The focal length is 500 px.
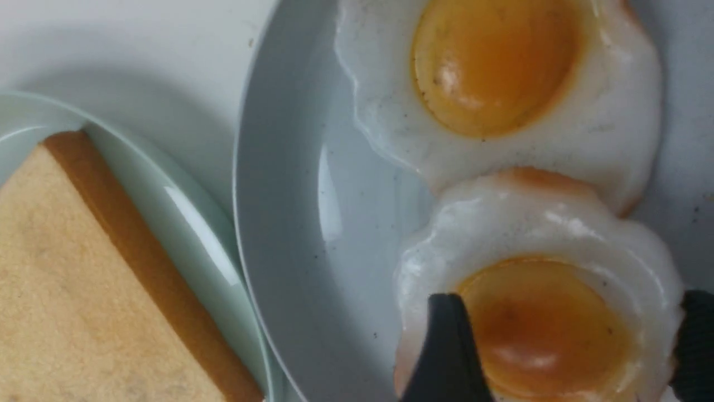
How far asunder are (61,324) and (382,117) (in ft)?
0.44

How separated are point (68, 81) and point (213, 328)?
10.1cm

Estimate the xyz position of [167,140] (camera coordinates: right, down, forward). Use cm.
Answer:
(-6.7, -2.3, 17.0)

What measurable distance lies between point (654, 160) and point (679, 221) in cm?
1.7

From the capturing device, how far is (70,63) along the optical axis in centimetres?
17.8

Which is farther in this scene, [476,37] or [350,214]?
[350,214]

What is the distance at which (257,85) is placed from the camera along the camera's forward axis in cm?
13.3

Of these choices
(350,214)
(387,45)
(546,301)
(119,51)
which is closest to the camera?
(546,301)

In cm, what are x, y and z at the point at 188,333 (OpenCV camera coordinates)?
(-6.0, 4.2, 17.1)

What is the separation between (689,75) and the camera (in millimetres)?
116

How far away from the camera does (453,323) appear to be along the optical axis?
0.10 metres

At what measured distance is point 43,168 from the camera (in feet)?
0.55

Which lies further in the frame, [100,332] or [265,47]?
[100,332]

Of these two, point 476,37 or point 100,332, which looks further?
point 100,332

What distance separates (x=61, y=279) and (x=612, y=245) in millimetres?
168

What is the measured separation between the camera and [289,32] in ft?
0.43

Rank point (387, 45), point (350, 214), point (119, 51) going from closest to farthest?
point (387, 45), point (350, 214), point (119, 51)

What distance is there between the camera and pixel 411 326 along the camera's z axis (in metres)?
0.12

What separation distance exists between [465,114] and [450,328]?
56 mm

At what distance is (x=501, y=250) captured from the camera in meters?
0.11

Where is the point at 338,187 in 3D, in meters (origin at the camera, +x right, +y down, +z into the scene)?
(-0.008, -0.007, 0.148)

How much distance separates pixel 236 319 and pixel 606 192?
124 millimetres

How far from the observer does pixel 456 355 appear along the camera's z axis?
92 millimetres
